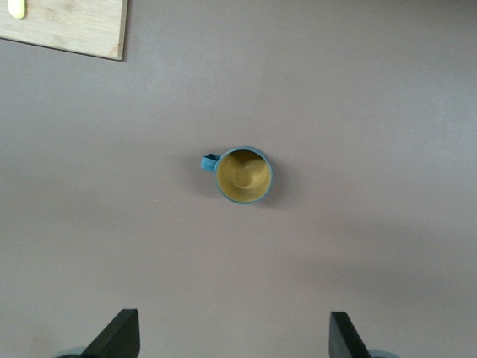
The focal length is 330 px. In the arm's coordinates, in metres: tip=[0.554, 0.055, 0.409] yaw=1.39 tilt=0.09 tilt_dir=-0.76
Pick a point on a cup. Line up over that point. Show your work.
Cup: pixel (242, 170)
Going straight down, the gripper lands at: (260, 196)
Offset right in the picture ≈ -0.032 m
Offset up in the picture ≈ 0.034 m
Picture right, in the arm's axes = (cos(yaw), sin(yaw)) = (cos(1.39), sin(1.39)) = (0.180, 0.984)
Picture up, in the arm's axes = (-sin(yaw), cos(yaw)) = (-0.984, 0.180)
Move = offset right × picture right + offset up × picture up = -0.032 × (0.180, 0.984) + 0.034 × (-0.984, 0.180) = (-0.039, -0.025) m
Goal = tip + move = (0.554, 0.055) + (-0.039, -0.025) = (0.515, 0.030) m
Length of the move = √((-0.039)² + (-0.025)²) = 0.046 m
Lined up to begin with (within 0.02 m)? 0.046 ≥ 0.02, so no
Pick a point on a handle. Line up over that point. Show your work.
Handle: pixel (208, 162)
Going straight down, the gripper lands at: (260, 196)
Offset right in the picture ≈ -0.074 m
Offset up in the picture ≈ 0.055 m
Picture right, in the arm's axes = (cos(yaw), sin(yaw)) = (cos(1.39), sin(1.39)) = (0.180, 0.984)
Picture up, in the arm's axes = (-sin(yaw), cos(yaw)) = (-0.984, 0.180)
Move = offset right × picture right + offset up × picture up = -0.074 × (0.180, 0.984) + 0.055 × (-0.984, 0.180) = (-0.067, -0.063) m
Goal = tip + move = (0.554, 0.055) + (-0.067, -0.063) = (0.487, -0.008) m
Length of the move = √((-0.067)² + (-0.063)²) = 0.092 m
Lined up to begin with (within 0.02 m)? 0.092 ≥ 0.02, so no
